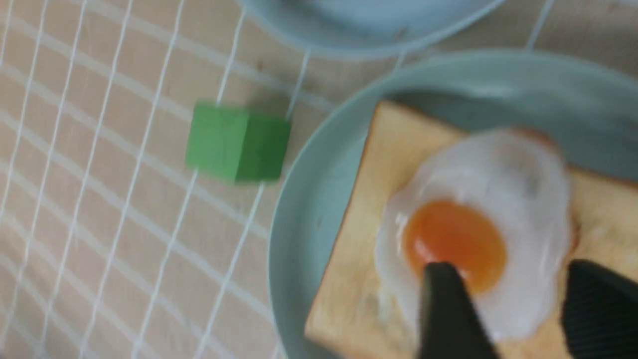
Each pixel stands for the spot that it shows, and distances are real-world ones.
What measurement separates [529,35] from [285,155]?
0.408ft

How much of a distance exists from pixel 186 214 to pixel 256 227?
0.055m

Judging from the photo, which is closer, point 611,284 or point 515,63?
point 611,284

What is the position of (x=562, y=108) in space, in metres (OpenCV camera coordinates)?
(0.087, -0.029, 0.168)

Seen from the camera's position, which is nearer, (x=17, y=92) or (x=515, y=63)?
(x=515, y=63)

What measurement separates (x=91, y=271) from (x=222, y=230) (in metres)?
0.130

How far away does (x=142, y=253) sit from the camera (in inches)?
11.69

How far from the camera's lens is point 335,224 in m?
0.221

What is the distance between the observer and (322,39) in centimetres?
20.7

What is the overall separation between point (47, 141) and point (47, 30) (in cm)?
8.4

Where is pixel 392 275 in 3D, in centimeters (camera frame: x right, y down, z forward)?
(2.6, 3.6, 18.5)

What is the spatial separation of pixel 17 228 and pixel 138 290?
0.155 meters

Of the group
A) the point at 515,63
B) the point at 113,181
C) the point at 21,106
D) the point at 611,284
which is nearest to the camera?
the point at 611,284

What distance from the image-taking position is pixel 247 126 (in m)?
0.208

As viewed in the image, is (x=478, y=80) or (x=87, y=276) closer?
(x=478, y=80)

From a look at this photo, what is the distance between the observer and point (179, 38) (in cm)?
27.2

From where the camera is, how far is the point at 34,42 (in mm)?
351

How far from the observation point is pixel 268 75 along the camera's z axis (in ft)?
0.790

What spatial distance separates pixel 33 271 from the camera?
1.193ft

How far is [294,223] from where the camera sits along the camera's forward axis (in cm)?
22.2

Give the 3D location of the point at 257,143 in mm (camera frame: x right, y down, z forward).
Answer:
(-34, -21, 216)

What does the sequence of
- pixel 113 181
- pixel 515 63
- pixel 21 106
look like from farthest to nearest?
1. pixel 21 106
2. pixel 113 181
3. pixel 515 63

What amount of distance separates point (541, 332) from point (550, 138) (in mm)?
71
